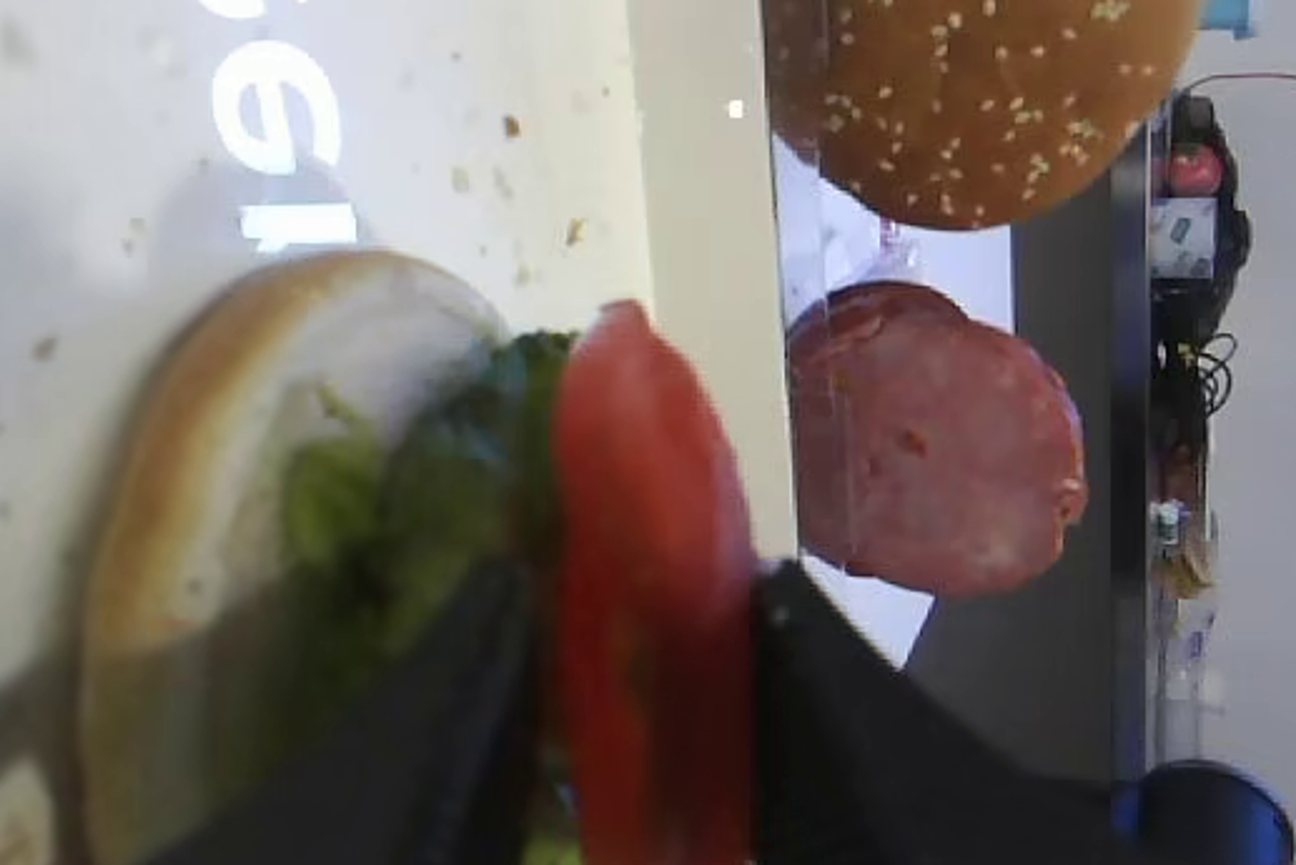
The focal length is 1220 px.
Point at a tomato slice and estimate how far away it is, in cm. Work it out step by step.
Pixel: (660, 562)
Edge pixels: (560, 664), (751, 659)
Size in the image = √((751 - 560)² + (664 - 659)²) = 191 px
True size ≈ 1.7 cm
Depth = focal length · true size / size in the image = 1220 · 1.7 / 191 = 10.9 cm
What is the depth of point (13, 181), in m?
0.116
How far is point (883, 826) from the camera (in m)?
0.071
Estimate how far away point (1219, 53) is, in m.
1.598
